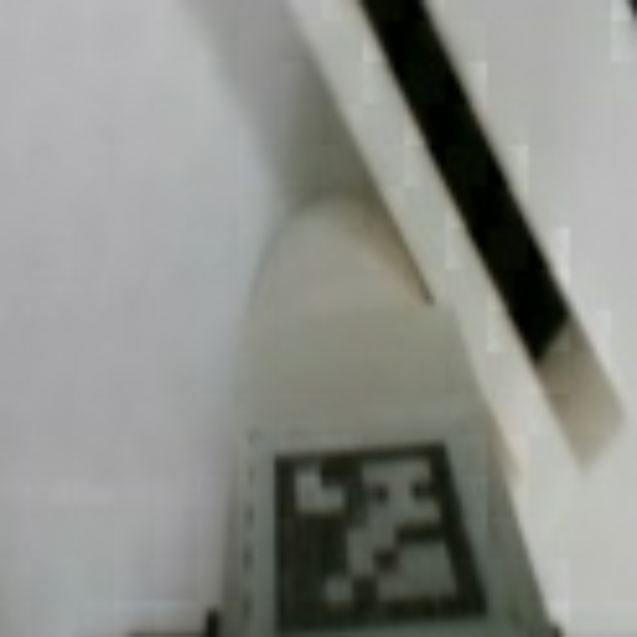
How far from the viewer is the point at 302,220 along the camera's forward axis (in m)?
0.133

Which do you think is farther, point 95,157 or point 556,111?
point 95,157

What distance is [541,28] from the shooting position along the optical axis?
0.109 m

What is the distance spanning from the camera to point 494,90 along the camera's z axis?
0.110m

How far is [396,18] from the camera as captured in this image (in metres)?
0.123

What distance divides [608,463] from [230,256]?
0.063m

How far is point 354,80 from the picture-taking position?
4.34 inches

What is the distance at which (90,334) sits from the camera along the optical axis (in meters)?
0.142

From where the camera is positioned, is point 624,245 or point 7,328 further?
point 7,328

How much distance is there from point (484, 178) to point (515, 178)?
14 millimetres

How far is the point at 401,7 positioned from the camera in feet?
0.402

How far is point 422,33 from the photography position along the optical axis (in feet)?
0.404

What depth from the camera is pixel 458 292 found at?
0.115m

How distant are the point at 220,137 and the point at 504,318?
50 millimetres

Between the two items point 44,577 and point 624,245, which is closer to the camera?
point 624,245

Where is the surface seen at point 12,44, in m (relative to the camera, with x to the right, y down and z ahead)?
(-0.050, -0.025, 0.134)

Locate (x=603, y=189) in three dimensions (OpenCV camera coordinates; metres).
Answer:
(0.039, -0.010, 0.113)

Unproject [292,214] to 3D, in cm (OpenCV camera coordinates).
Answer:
(-0.4, -1.0, 13.8)

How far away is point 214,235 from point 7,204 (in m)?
0.035
